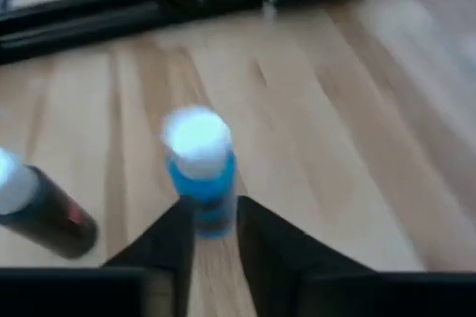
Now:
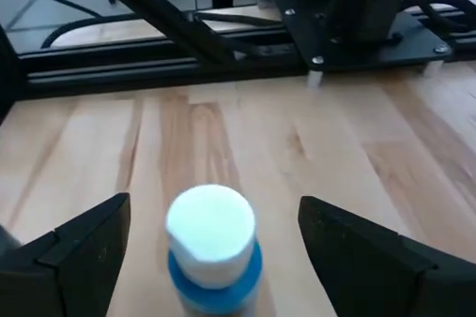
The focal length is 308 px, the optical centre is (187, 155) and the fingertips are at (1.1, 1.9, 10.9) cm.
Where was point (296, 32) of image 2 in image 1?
out of view
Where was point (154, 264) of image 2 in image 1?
[155, 187]
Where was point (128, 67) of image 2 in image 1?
[94, 21]
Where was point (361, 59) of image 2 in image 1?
out of view
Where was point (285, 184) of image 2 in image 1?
[252, 108]
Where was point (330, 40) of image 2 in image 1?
out of view
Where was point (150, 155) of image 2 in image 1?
[134, 99]
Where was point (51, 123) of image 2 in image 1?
[32, 85]
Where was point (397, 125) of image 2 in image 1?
[341, 48]
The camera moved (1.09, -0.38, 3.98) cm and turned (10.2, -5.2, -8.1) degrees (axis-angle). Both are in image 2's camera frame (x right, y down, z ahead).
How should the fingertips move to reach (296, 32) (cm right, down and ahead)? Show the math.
In image 1: out of view, so can't triangulate
Depth by eye ≈ 31.2 cm
Right of the camera ≈ 11.1 cm
Down from the camera ≈ -12.6 cm
From the fingertips = (right, down, depth) − fingertips = (11.1, -12.6, 31.2) − (1.1, 1.9, 10.9) = (10.0, -14.5, 20.3) cm
Is that point where the fingertips would close? no
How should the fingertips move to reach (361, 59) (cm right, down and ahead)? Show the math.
In image 1: out of view, so can't triangulate
Depth by eye ≈ 27.4 cm
Right of the camera ≈ 15.7 cm
Down from the camera ≈ -8.6 cm
From the fingertips = (right, down, depth) − fingertips = (15.7, -8.6, 27.4) − (1.1, 1.9, 10.9) = (14.6, -10.5, 16.5) cm
Is that point where the fingertips would close? no
